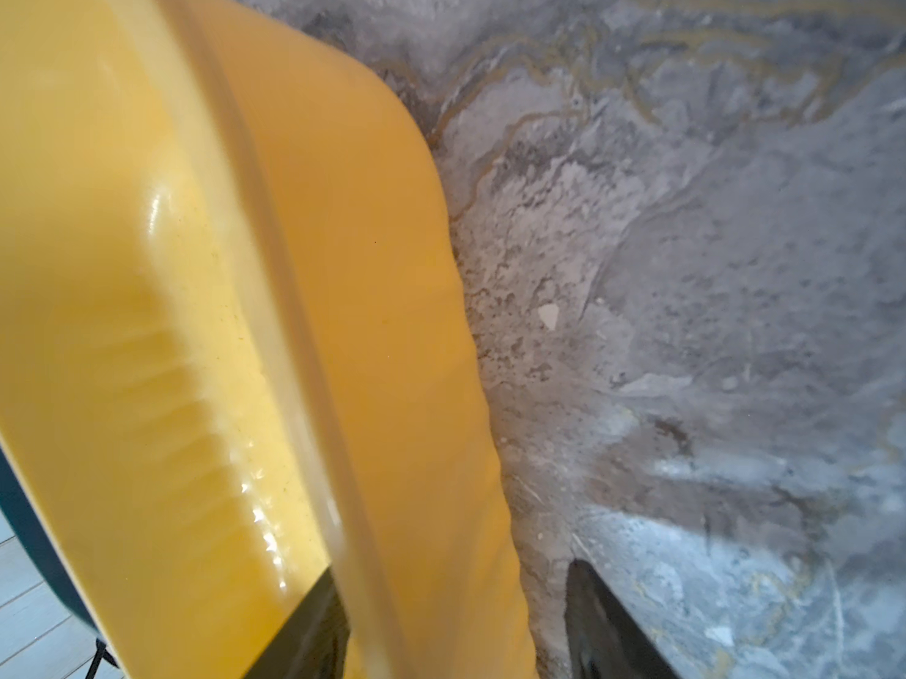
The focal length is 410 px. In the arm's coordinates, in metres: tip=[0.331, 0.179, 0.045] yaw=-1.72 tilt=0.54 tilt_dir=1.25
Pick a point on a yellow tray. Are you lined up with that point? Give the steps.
Yellow tray: at (173, 219)
Where the gripper would land: (525, 504)
Gap right in the picture: about -0.132 m
Gap up in the picture: about 0.070 m
Picture right, in the arm's axes = (cos(yaw), sin(yaw)) = (cos(-1.72), sin(-1.72)) = (-0.149, -0.989)
Picture up, in the arm's axes = (-sin(yaw), cos(yaw)) = (0.989, -0.149)
Move = gap right * picture right + gap up * picture up = -0.132 * (-0.149, -0.989) + 0.070 * (0.989, -0.149) = (0.089, 0.120) m
Goal = tip + move = (0.331, 0.179) + (0.089, 0.120) = (0.420, 0.299) m
Length of the move = sqrt(0.089^2 + 0.120^2) = 0.149 m
Lined up (within 0.02 m)? 0.149 >= 0.02, so no
